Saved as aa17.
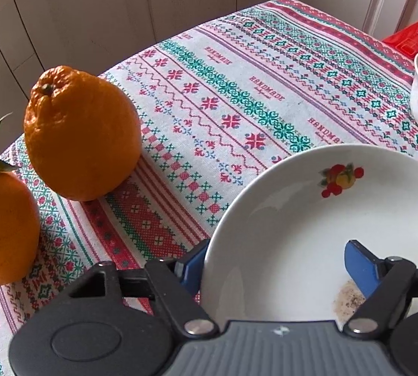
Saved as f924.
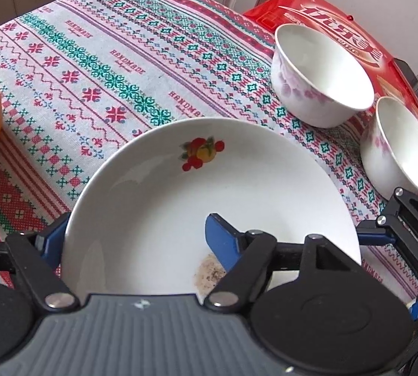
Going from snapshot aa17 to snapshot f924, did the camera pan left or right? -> right
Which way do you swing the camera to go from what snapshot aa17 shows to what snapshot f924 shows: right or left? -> right
